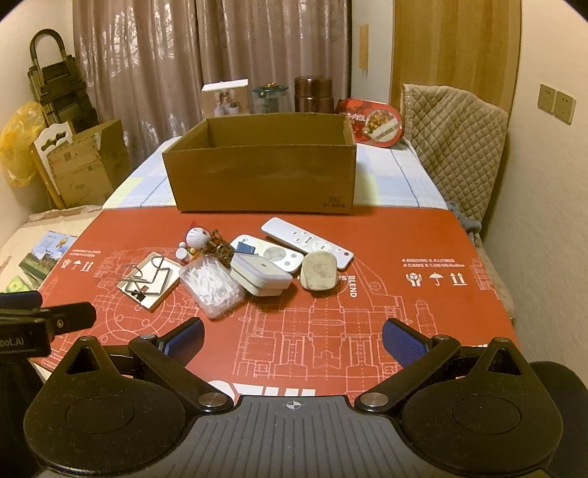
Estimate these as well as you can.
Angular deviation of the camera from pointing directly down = 50°
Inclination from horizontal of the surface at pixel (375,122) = 76°
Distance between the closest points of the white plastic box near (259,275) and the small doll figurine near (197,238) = 8 cm
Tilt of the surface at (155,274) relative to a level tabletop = 1°
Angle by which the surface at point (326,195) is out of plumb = 1°
